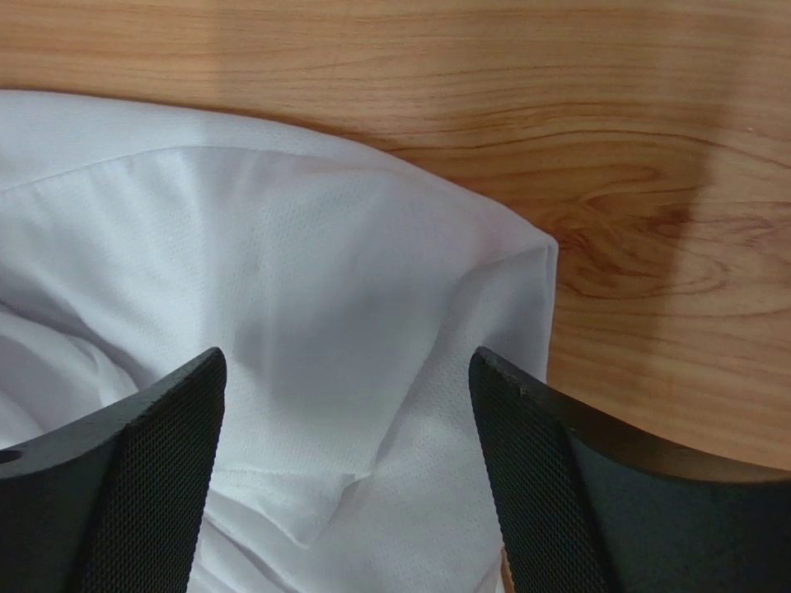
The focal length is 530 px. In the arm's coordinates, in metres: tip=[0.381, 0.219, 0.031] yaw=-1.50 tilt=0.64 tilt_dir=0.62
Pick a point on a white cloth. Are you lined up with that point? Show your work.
White cloth: pixel (327, 285)
Going straight down, the gripper lands at: (353, 353)
Gap right in the image ≈ -0.007 m
Gap up in the image ≈ 0.020 m
Image right, in the arm's axes = (cos(yaw), sin(yaw)) = (cos(-1.50), sin(-1.50)) = (0.071, -0.997)
Image up, in the arm's axes = (-sin(yaw), cos(yaw)) = (0.997, 0.071)
Move = gap right × image right + gap up × image up = -0.007 × (0.071, -0.997) + 0.020 × (0.997, 0.071) = (0.019, 0.008) m
Goal = tip + move = (0.381, 0.219) + (0.019, 0.008) = (0.400, 0.227) m
Distance to move = √(0.019² + 0.008²) = 0.021 m
Lined up (within 0.02 m)? 0.021 ≥ 0.02, so no
